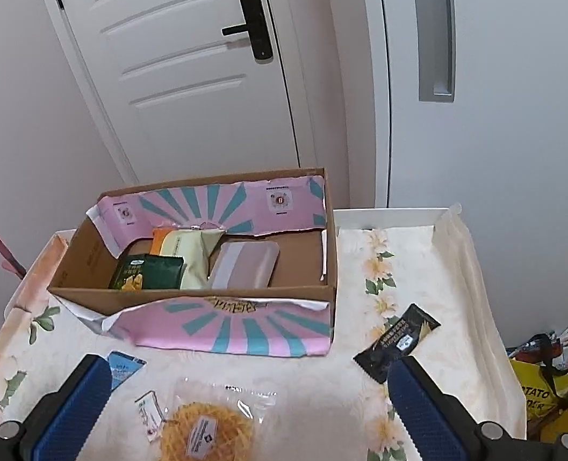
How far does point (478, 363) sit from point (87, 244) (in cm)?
48.0

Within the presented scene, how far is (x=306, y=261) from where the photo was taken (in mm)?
400

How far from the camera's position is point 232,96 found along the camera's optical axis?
3.719ft

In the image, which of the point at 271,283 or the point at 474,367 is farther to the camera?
the point at 271,283

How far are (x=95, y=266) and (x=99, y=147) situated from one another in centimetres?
108.4

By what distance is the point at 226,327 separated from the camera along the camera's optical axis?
0.30 metres

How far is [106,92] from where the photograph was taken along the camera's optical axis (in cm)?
111.7

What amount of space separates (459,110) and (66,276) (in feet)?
1.68

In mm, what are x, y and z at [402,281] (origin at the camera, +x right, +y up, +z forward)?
(141, -57, 372)

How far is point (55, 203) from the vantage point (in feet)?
3.24

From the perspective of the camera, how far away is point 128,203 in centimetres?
42.2

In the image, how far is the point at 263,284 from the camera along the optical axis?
1.128 ft

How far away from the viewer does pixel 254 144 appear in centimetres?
126.4

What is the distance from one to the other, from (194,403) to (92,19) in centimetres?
131.6

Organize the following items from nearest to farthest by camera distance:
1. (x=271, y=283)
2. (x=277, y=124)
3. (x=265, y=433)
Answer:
(x=265, y=433)
(x=271, y=283)
(x=277, y=124)

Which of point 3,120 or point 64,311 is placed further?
point 3,120

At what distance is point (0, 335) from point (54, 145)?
0.89 metres

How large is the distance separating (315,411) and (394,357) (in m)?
0.09

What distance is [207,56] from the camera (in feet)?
3.38

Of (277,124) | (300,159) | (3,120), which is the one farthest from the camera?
(300,159)

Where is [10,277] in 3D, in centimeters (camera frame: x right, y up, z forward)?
(-85.7, -12.6, 76.9)

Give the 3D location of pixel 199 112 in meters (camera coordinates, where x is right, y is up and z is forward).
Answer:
(-0.314, 0.461, 1.184)

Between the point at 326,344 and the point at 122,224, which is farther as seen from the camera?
the point at 122,224
